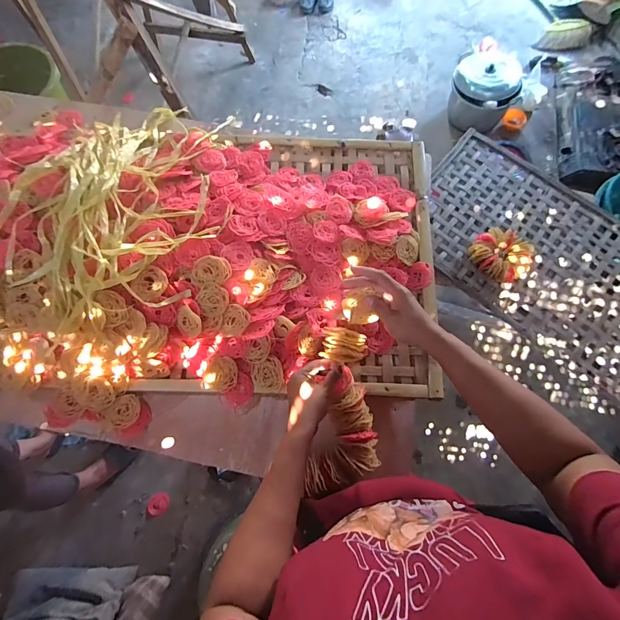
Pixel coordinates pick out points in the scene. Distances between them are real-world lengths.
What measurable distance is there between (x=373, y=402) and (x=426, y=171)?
22.18 inches

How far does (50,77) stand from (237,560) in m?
2.27

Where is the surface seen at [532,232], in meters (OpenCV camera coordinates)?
(0.806, -0.281, 1.254)

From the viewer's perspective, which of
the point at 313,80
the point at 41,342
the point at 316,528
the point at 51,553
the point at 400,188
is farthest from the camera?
the point at 313,80

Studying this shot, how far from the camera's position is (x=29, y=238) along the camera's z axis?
2.146 feet

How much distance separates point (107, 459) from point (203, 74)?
2132 millimetres

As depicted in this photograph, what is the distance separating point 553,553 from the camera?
0.27m

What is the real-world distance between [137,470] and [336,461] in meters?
1.07

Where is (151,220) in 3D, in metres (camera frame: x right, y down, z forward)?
(-0.310, -0.175, 0.677)

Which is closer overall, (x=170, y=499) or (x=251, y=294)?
(x=251, y=294)

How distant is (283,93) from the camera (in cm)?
200.9

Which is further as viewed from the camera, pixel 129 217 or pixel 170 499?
pixel 170 499

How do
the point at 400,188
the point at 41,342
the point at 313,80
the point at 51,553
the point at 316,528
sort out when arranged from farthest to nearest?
the point at 313,80 → the point at 51,553 → the point at 400,188 → the point at 41,342 → the point at 316,528

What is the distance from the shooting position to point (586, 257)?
122.0 cm

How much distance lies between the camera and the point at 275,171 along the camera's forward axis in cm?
82.7

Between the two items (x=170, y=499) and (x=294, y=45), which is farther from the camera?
(x=294, y=45)

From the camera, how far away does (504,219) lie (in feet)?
4.16

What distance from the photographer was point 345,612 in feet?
0.87

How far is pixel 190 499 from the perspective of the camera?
1.32m

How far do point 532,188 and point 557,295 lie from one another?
436mm

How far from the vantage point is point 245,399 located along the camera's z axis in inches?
26.30

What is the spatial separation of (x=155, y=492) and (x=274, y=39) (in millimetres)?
2611

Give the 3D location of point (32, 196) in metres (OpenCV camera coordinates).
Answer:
(-0.551, -0.225, 0.688)
